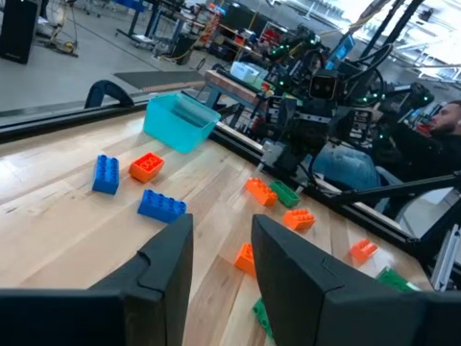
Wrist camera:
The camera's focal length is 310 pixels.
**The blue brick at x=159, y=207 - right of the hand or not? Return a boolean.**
False

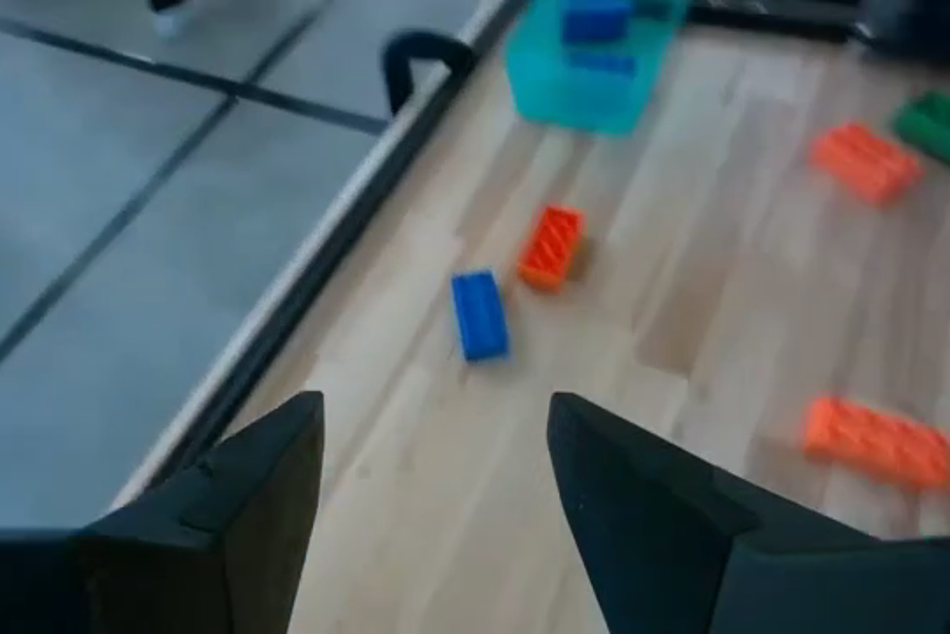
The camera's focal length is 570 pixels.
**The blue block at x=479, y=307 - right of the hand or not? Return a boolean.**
True

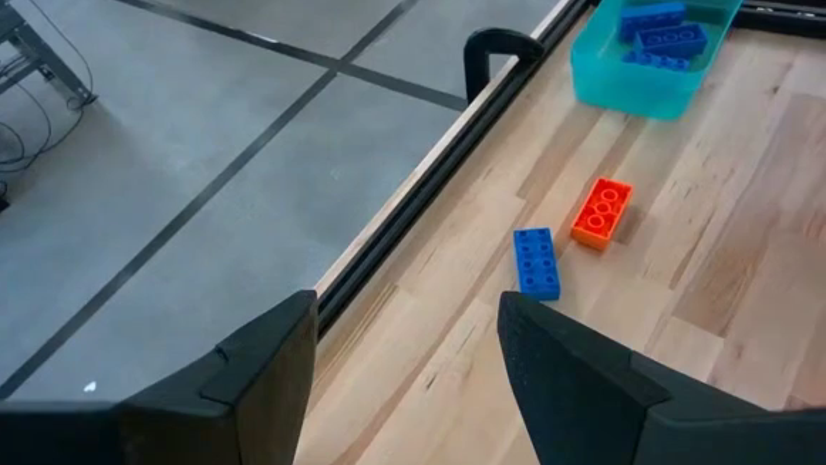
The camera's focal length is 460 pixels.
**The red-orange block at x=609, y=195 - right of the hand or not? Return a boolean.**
True

